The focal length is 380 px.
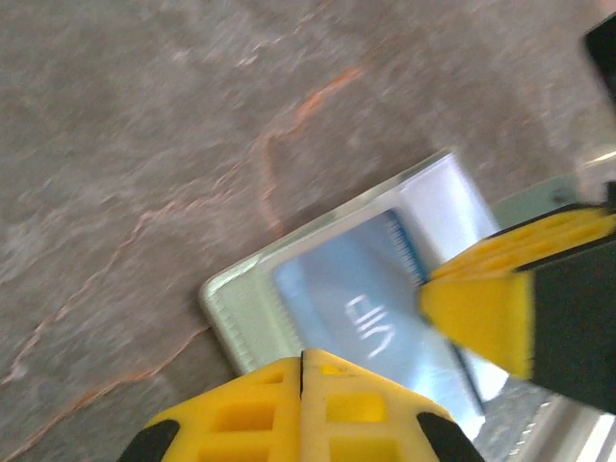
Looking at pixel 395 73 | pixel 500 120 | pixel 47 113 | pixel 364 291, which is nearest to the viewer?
pixel 47 113

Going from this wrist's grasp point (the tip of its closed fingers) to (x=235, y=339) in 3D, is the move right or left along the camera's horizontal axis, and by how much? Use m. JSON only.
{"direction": "left", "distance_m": 0.022}

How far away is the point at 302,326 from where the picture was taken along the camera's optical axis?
0.123 metres

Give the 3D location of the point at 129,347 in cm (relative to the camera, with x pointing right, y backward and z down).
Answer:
(-4.7, -10.1, 3.1)

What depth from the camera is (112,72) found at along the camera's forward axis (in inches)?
4.70

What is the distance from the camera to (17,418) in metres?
0.085

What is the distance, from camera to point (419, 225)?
0.513ft

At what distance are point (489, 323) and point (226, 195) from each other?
0.309ft

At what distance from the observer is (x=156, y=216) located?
114mm

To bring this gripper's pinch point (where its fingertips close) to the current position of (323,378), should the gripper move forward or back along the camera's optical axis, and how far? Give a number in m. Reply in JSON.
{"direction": "back", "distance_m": 0.017}

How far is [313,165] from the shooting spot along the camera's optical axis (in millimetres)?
154

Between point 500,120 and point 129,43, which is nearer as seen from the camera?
point 129,43

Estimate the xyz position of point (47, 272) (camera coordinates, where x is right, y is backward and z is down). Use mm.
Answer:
(-65, -96, 10)

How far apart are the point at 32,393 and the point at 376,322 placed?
10.1cm

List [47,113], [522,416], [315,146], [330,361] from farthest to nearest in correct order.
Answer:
[522,416] → [315,146] → [47,113] → [330,361]

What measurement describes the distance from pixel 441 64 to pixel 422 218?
12.6cm

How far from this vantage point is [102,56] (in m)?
0.119

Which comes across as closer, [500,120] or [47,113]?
[47,113]

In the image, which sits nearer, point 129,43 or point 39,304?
point 39,304

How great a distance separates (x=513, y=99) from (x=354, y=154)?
18.0 centimetres

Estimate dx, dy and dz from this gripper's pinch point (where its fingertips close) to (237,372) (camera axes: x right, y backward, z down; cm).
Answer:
(-2.1, -2.1, 0.8)

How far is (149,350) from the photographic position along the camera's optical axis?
0.338ft

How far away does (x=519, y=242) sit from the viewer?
133 millimetres

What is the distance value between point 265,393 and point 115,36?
121mm

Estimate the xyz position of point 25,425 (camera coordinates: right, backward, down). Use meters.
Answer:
(-0.063, -0.086, 0.044)

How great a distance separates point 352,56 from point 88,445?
0.186 m

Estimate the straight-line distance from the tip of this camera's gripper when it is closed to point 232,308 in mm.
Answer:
34
